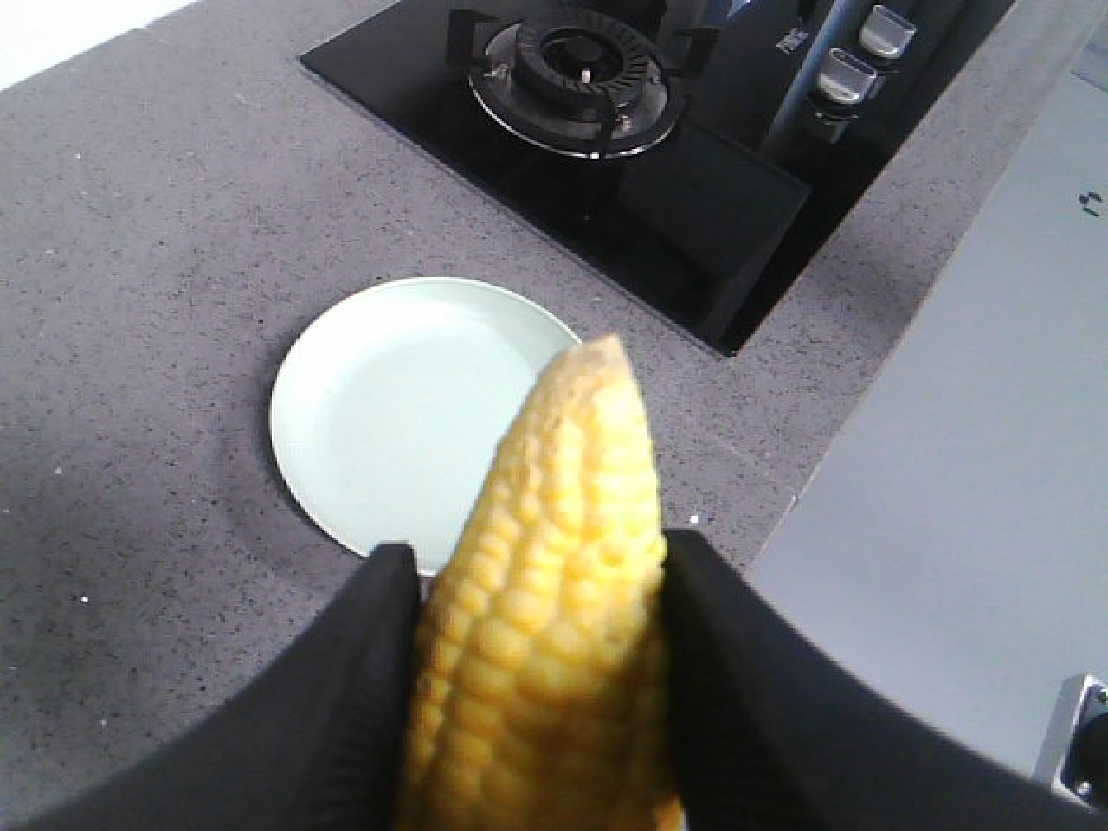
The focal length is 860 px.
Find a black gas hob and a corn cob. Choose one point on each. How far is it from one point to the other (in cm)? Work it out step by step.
Black gas hob: at (620, 122), depth ≈ 68.0 cm
Corn cob: at (537, 731), depth ≈ 9.8 cm
Gap across the image ≈ 24.7 cm
Depth gap = 68.0 - 9.8 = 58.2 cm
Distance = √(gap across the image² + depth gap²) = √(24.7² + 58.2²) = 63.2 cm
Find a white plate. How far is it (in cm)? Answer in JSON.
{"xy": [399, 393], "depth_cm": 51.5}
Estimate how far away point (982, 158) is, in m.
0.764
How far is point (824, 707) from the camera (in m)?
0.078
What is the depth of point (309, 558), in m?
0.454
